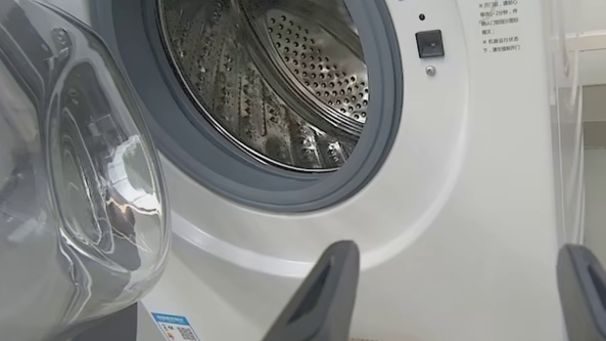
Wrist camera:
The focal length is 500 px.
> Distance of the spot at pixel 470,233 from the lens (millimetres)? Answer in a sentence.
The depth is 446 mm.
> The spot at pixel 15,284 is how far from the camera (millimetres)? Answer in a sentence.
It's about 327 mm away.
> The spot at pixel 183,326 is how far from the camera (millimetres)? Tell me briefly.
760 mm, roughly.
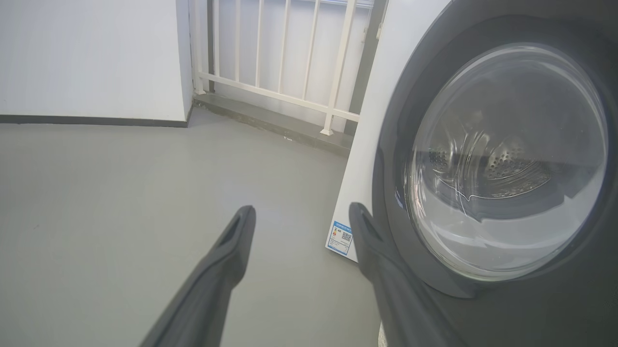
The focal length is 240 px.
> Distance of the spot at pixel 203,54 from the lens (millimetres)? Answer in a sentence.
The depth is 1539 mm.
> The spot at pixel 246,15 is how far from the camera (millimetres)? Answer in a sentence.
It's about 1351 mm away.
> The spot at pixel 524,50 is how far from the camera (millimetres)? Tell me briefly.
378 mm, roughly.
